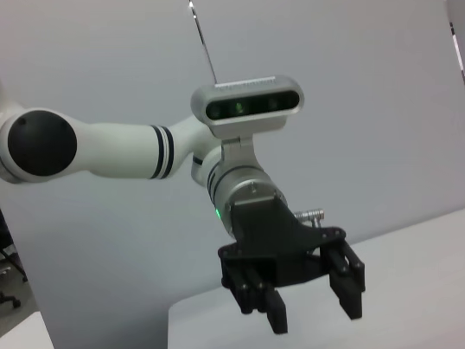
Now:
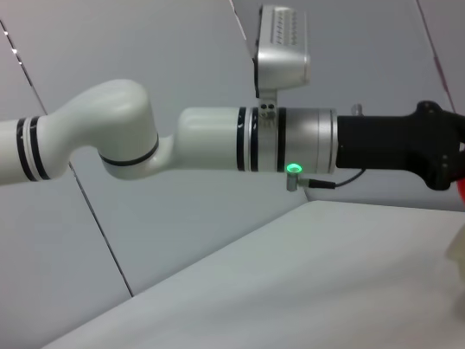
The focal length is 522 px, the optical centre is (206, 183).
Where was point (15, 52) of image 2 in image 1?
[195, 4]
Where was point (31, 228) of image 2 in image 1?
[188, 184]
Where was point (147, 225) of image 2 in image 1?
[303, 199]
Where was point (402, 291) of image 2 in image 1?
out of view
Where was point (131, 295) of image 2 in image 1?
hidden
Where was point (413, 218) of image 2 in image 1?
out of view
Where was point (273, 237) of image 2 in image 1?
[449, 236]
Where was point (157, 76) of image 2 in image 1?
[339, 38]
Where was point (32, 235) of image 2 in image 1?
[188, 192]
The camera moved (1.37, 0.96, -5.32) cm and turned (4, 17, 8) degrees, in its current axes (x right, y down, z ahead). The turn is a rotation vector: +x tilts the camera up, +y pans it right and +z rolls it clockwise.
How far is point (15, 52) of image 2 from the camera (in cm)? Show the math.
Same point in image 1: (195, 4)
Lens distortion: small
With the camera's turn undone = (195, 4) rotated by (-4, -17, -8) degrees = (13, 49)
Disparity in y = 49 - 52 = -3 px, too small to triangulate
Depth by eye: about 85.4 cm
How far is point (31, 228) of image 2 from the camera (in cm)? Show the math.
Same point in image 1: (188, 184)
Lens distortion: small
With the camera's turn undone = (188, 184) rotated by (-4, -17, -8) degrees = (30, 236)
Disparity in y = 236 - 228 = 8 px, too small to triangulate
Depth by eye: about 88.2 cm
